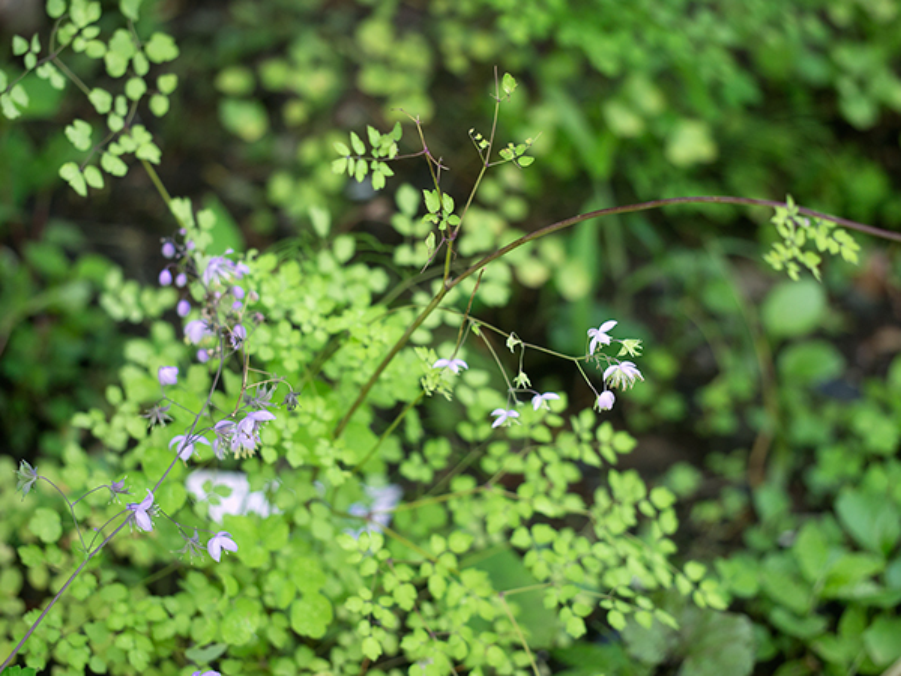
The camera is separated from the spot at pixel (440, 92) by 81.2 centimeters.
Looking through the camera, the sprig of leaves at (802, 241) is about 37.5 centimeters away.
The depth of the spot at pixel (828, 132) is 84.2 centimeters.
From the camera's viewpoint, the farther of the spot at pixel (5, 346) and the spot at pixel (63, 220) is the spot at pixel (63, 220).
The distance from the green leaf at (868, 519) to the sprig of leaves at (802, 241) is 27.6 centimeters.
Measured in 3D, the distance from the spot at pixel (440, 92) to the spot at pixel (63, 220) is 34.6 centimeters.
